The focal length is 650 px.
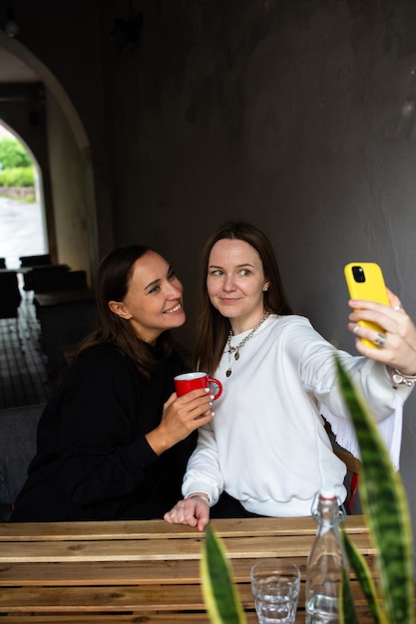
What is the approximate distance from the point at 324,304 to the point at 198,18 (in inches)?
102

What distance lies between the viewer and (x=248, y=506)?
1956mm

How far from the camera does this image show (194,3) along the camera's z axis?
4.52 m

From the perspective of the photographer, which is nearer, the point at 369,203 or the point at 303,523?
the point at 303,523

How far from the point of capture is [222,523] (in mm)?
1590

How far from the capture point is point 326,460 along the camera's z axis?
6.13 ft

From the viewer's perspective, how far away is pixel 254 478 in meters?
1.90

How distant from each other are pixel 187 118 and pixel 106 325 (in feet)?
10.5

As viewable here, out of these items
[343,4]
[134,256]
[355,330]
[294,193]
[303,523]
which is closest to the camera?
[355,330]

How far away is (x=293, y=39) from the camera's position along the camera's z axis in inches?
118

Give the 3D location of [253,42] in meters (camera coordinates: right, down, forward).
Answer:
(0.25, -1.45, 3.51)

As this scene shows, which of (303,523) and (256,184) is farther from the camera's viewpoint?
(256,184)

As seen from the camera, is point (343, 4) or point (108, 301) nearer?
point (108, 301)

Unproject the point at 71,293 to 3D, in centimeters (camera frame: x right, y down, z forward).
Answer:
(-139, -19, 665)

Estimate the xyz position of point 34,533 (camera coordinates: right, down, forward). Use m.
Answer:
(-0.42, 0.54, 1.59)

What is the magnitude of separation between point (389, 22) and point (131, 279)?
1245mm

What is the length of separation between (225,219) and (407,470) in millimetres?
2284

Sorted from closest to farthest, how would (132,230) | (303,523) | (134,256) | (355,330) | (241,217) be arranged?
(355,330), (303,523), (134,256), (241,217), (132,230)

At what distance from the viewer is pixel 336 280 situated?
2752mm

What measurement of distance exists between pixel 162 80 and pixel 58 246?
29.1 ft

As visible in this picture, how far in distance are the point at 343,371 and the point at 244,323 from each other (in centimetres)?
138

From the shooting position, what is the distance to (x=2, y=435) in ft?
7.56

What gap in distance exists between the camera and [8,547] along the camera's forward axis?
4.99 ft
